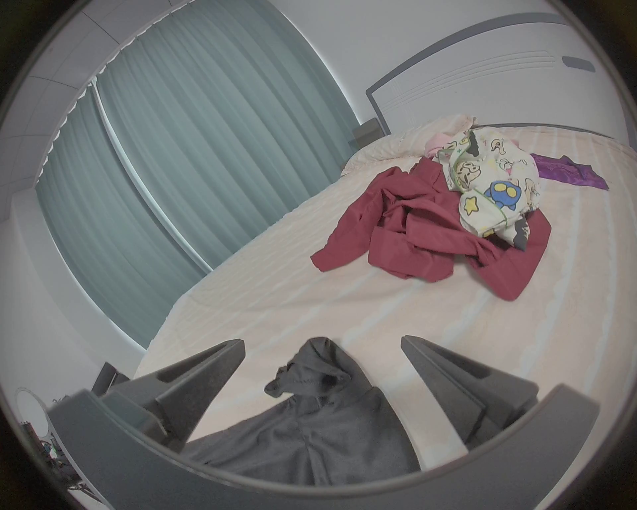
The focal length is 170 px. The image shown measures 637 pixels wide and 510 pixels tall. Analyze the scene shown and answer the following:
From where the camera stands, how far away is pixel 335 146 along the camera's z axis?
134.6 cm

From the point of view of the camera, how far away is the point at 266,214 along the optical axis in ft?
4.430

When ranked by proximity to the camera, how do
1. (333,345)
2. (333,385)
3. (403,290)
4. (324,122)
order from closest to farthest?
(333,385)
(333,345)
(403,290)
(324,122)

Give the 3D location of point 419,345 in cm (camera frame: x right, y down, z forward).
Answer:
(5.2, 4.6, 7.4)

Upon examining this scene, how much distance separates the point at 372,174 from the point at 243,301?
703 millimetres

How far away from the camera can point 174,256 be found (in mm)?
1219

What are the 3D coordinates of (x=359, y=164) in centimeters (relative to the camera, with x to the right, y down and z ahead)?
(24.6, -53.3, 92.7)

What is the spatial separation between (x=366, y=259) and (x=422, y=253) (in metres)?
0.118

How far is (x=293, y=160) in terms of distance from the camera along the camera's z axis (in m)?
1.259

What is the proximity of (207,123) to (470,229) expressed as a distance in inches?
63.38

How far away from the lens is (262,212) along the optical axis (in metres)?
1.335

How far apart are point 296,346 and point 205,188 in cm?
139.0

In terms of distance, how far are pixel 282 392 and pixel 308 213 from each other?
2.295 ft

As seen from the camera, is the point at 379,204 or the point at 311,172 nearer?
the point at 379,204

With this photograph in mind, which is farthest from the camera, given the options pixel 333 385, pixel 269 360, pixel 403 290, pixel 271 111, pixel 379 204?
pixel 271 111

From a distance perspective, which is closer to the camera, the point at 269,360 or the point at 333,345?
the point at 333,345

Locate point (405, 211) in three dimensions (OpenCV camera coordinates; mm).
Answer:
(130, -65, 234)

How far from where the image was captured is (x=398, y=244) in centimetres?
21.8

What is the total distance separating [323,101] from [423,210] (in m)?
1.557

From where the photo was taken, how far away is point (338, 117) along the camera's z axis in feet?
4.079

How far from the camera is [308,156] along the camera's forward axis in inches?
50.41

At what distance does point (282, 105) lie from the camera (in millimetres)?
1071
